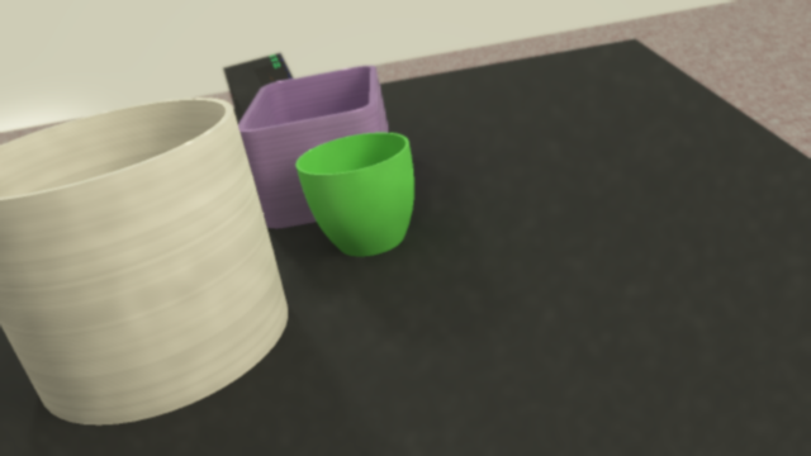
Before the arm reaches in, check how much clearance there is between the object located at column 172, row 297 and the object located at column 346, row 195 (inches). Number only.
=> 1.0
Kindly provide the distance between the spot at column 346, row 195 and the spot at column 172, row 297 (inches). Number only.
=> 3.4
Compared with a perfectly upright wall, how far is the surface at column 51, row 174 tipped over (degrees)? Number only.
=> 0
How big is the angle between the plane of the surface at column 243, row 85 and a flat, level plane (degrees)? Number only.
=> 45
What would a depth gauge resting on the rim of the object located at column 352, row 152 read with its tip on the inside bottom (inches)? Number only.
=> 1.4
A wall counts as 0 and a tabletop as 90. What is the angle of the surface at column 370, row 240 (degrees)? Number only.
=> 23
